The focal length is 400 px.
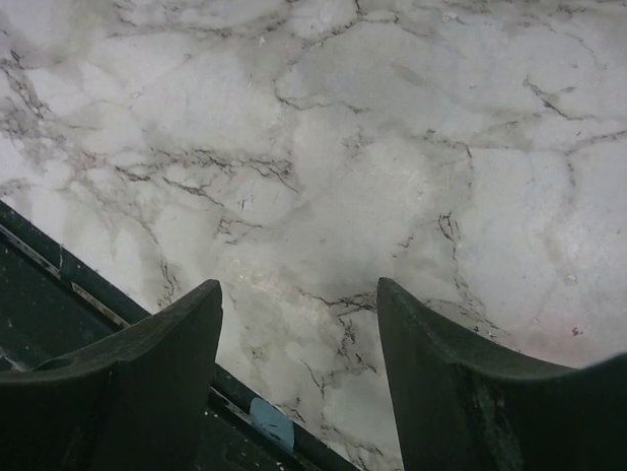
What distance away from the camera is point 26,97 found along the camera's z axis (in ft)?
0.97

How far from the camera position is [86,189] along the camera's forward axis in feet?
0.87

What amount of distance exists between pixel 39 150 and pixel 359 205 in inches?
9.55

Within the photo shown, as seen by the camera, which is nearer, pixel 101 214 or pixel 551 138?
pixel 551 138

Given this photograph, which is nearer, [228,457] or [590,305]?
[590,305]

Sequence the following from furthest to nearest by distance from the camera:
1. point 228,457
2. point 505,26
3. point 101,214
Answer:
point 101,214, point 228,457, point 505,26

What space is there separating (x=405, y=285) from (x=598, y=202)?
8.8cm

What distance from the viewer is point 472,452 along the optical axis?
0.215ft

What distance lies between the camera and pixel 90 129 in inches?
10.62

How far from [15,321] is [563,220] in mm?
344

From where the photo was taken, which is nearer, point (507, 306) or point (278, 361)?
point (507, 306)

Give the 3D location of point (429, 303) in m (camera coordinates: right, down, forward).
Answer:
(0.054, 0.032, 0.186)

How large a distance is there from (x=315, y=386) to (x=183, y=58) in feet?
0.69

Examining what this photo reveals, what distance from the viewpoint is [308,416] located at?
20.1 cm

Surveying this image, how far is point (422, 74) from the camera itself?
0.20m

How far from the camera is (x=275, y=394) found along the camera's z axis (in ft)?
0.68

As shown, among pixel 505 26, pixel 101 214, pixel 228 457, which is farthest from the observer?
pixel 101 214

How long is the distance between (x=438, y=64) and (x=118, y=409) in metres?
0.19

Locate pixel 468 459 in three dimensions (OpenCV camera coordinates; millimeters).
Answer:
(27, 39, 69)

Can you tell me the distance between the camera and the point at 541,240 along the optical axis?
172 millimetres

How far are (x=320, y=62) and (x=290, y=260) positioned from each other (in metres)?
0.11

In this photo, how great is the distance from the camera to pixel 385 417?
18.8cm

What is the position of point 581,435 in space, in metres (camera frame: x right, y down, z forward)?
(0.028, 0.021, 0.042)
